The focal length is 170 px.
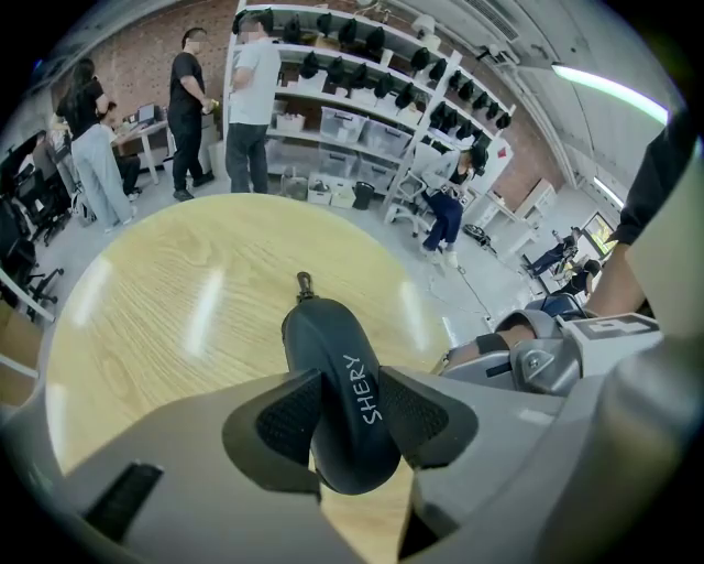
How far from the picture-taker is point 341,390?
0.333 ft

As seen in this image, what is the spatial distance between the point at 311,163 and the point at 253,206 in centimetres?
222.7

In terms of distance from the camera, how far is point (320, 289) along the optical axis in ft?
0.654

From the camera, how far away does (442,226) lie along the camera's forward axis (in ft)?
4.220

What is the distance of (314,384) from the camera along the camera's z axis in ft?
0.291

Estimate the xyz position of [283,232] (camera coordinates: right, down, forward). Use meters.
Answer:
(-0.100, -0.078, 0.234)

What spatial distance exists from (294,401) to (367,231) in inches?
65.60

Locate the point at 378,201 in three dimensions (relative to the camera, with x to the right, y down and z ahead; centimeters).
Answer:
(39.3, -113.5, 208.6)

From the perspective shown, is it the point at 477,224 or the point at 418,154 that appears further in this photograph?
the point at 477,224

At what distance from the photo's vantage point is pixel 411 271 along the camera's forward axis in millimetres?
1452

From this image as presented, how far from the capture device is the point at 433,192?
1362 millimetres

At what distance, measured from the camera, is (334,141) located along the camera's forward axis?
137.5cm

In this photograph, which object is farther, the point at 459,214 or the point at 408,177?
the point at 408,177

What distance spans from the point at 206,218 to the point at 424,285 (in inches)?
57.88

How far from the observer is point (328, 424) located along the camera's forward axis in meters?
0.090

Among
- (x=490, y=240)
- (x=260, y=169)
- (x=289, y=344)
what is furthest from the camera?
(x=490, y=240)

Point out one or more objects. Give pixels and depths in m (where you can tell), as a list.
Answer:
- case [329,375]: 0.102 m
- table [166,308]

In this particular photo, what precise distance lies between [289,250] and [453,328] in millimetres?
1400
